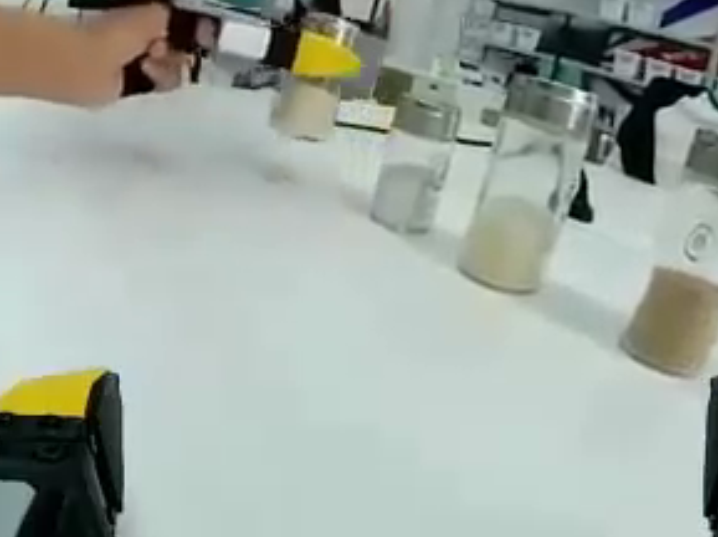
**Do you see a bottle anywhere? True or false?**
True.

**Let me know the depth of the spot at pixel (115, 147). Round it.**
Measured from the camera, the spot at pixel (115, 147) is 0.36 metres away.

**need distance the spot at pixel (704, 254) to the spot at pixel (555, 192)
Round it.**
The spot at pixel (555, 192) lies at a distance from the spot at pixel (704, 254) of about 0.09 metres.

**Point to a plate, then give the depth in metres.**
The camera can't see the plate from here.

